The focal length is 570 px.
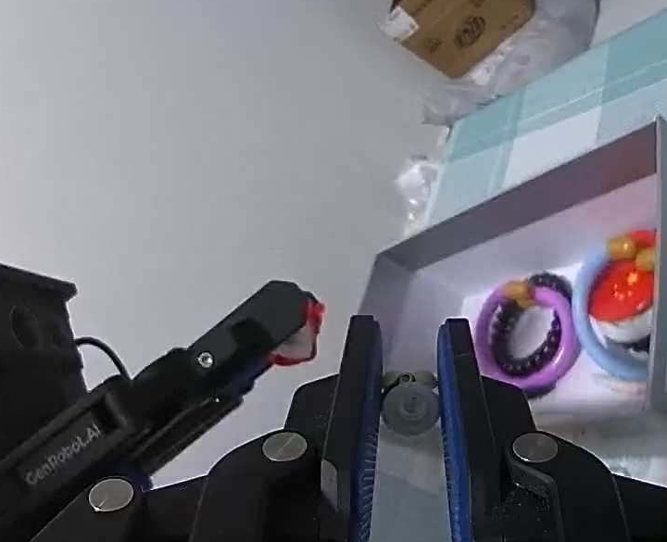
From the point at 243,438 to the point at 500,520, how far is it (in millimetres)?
1045

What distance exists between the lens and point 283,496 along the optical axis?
0.078 metres

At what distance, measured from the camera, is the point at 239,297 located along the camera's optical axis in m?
1.078

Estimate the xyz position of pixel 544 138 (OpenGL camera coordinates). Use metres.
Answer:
(0.126, 0.078, -0.320)

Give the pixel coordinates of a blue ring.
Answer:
[618,317]

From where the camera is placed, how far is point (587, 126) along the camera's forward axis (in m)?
0.288

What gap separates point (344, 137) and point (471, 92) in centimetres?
28.4

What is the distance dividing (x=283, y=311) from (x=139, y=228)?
89.1 centimetres

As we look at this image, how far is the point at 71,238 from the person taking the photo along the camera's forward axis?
957 mm

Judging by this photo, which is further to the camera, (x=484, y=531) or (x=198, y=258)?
(x=198, y=258)

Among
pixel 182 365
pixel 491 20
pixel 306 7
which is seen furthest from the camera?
pixel 306 7

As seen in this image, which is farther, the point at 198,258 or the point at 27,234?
the point at 198,258

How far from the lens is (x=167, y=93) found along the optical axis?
1.034m

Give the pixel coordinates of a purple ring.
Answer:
(526, 328)

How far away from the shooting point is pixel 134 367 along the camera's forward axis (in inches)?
39.07

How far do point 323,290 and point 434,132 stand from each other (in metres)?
0.443

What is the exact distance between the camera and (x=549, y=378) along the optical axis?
231 millimetres

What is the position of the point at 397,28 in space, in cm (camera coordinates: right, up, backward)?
(12.9, 50.7, -111.9)

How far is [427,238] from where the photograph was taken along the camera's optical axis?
27.7 centimetres
